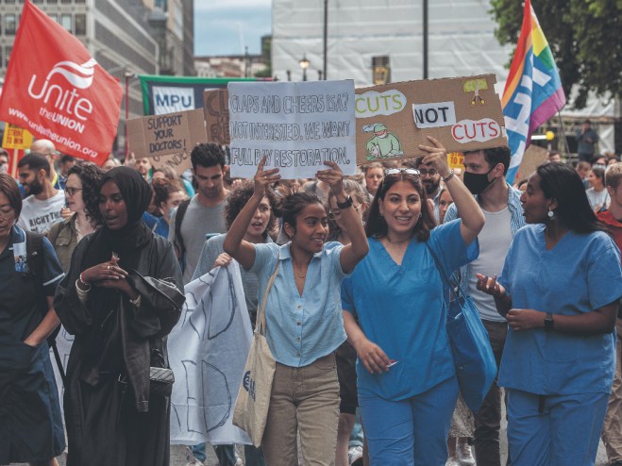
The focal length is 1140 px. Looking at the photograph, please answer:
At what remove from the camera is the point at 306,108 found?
18.9ft

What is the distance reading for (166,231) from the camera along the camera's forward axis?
10.0 meters

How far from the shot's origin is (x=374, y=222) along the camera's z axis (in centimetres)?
568

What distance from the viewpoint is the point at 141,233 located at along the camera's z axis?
18.1 ft

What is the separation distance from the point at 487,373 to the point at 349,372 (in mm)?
1730

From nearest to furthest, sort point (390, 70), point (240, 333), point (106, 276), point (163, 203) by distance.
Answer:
point (106, 276) → point (240, 333) → point (163, 203) → point (390, 70)

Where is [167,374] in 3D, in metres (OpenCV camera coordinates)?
(-0.69, 0.68, 5.48)

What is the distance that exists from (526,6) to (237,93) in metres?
6.17

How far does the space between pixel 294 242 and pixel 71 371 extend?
50.3 inches

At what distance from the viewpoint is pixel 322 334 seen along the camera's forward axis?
18.5 ft

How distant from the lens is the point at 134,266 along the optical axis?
18.0 feet

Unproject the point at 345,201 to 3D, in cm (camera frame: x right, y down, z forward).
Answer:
(17, -15, 547)

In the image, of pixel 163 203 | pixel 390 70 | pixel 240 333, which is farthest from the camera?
pixel 390 70

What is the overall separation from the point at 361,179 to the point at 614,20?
79.0ft

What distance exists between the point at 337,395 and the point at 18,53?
647 centimetres

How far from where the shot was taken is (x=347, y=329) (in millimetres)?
5501

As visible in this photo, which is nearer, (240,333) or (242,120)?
(242,120)

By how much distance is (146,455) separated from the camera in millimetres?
5480

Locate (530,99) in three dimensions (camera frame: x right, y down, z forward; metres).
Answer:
(1.99, -1.21, 10.35)

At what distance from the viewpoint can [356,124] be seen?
597cm

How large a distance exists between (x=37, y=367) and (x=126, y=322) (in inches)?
37.1

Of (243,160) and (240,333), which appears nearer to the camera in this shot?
(243,160)

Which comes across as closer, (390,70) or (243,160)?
(243,160)
